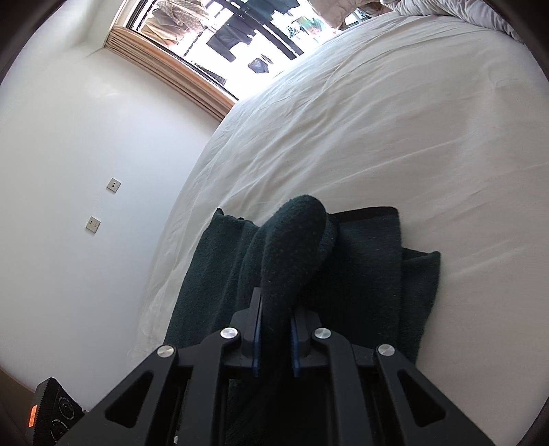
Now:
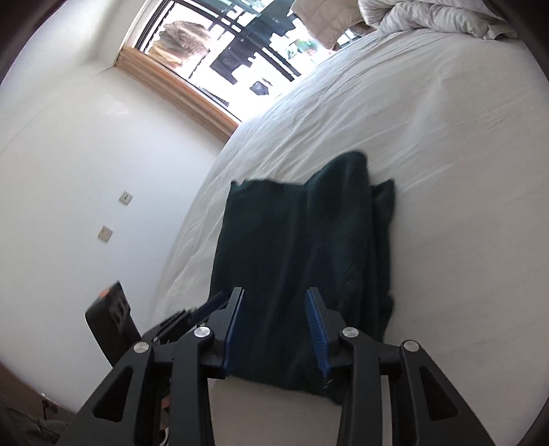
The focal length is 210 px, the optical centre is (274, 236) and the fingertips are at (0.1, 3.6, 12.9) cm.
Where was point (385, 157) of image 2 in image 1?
[427, 197]
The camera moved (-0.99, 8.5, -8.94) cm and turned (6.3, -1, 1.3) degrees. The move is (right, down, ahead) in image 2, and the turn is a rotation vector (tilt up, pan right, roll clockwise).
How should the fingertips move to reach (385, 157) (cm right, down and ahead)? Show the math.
Same point in image 1: (427, 197)
Lens distortion: too large to triangulate
Estimated depth ≈ 23.4 cm
Right of the camera ≈ 14.4 cm
Down from the camera ≈ -10.3 cm
Offset = (right, down, depth) − fingertips = (14.4, -10.3, 23.4) − (0.1, 3.6, 12.9) = (14.3, -13.9, 10.5) cm
Between the fingers? no
